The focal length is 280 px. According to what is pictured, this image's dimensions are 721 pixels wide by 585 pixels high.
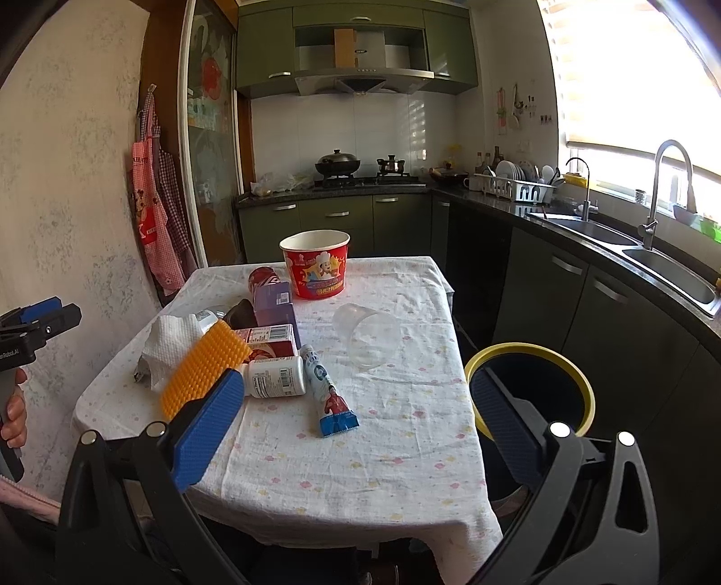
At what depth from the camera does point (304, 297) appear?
1.751 ft

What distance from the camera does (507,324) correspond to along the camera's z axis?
102.2 centimetres

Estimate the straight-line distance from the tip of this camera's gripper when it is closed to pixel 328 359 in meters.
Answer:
0.258

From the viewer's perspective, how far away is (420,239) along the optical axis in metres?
1.812

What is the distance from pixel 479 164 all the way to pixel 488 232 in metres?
0.918

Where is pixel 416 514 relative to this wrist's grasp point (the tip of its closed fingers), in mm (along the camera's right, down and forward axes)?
(50, 152, 50)

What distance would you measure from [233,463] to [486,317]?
4.017 feet

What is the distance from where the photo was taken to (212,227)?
130.3 centimetres

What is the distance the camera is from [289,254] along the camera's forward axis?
1.618ft

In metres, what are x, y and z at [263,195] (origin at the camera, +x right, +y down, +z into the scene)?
(-0.636, -0.685, 1.735)

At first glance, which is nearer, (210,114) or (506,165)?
(210,114)

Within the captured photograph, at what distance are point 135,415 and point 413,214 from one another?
176.9 cm

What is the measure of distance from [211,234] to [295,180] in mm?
845

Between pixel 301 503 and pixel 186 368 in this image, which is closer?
pixel 301 503

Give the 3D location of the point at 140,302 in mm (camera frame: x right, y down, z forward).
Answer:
(-1017, 35, 1014)

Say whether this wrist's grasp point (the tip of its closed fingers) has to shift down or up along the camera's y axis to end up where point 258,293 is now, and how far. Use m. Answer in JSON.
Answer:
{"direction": "up", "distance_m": 0.039}

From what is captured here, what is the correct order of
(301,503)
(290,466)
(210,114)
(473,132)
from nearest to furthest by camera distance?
(301,503) → (290,466) → (210,114) → (473,132)

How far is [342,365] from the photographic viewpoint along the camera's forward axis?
36.5 cm

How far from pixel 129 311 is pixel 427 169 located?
224.2 centimetres

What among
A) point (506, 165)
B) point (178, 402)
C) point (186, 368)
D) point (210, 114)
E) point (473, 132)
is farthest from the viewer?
point (473, 132)

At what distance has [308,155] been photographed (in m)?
1.961

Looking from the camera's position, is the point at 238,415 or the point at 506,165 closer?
the point at 238,415

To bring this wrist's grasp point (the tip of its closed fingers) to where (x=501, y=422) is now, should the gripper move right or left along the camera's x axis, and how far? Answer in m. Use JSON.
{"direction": "right", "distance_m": 0.050}

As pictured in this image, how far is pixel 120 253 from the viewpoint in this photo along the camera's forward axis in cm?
86.9

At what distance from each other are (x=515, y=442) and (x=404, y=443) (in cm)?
20.9

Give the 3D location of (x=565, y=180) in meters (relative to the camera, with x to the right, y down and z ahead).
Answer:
(1.100, -0.603, 1.056)

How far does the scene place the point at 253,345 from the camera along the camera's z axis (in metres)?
0.328
